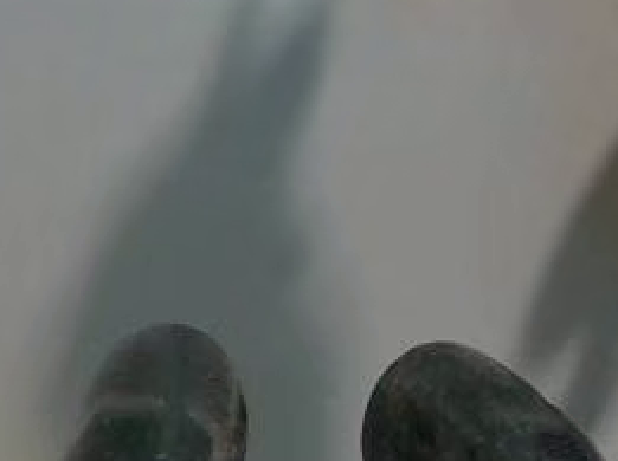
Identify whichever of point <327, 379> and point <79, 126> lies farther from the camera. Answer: point <327, 379>
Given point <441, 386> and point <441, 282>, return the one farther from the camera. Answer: point <441, 282>
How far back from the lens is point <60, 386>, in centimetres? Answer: 18.2 centimetres
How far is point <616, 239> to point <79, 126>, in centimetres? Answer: 11.2 centimetres
